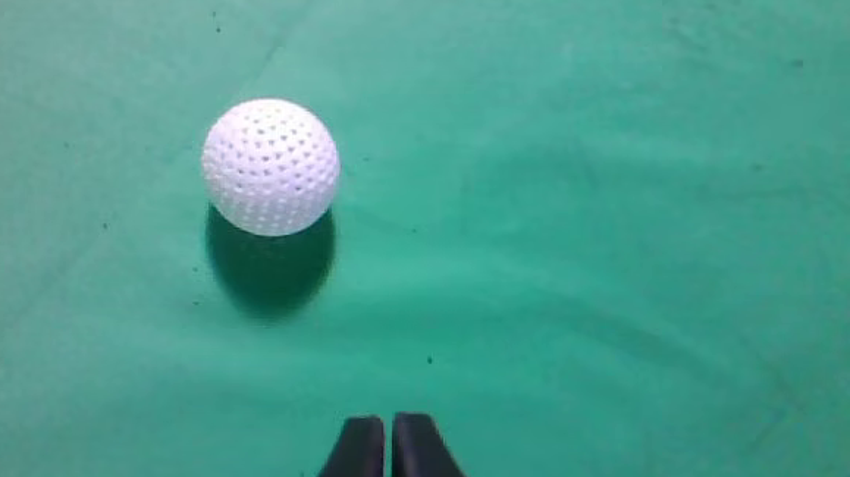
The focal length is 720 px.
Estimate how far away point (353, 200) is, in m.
0.23
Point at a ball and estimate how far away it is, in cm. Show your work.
Position in the image: (270, 165)
Edge pixels: (254, 99), (288, 233)
Size in pixels = √((288 - 254)² + (233 - 99)²) = 138 px
Physical size ≈ 3.8 cm
Depth = focal length × physical size / size in pixels = 720 × 3.8 / 138 = 19.8 cm
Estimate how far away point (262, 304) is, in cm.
22.5
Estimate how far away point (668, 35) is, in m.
0.26
